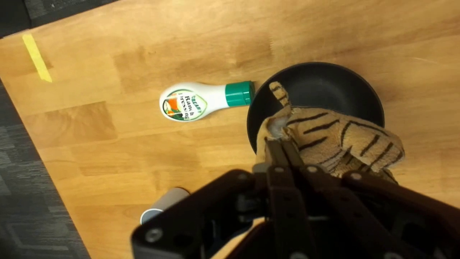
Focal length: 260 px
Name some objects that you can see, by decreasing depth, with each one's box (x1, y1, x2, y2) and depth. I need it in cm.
1. yellow tape strip: [22, 34, 52, 82]; 48.6 cm
2. ranch dressing bottle: [160, 81, 254, 122]; 40.4 cm
3. black bowl: [247, 62, 385, 152]; 36.2 cm

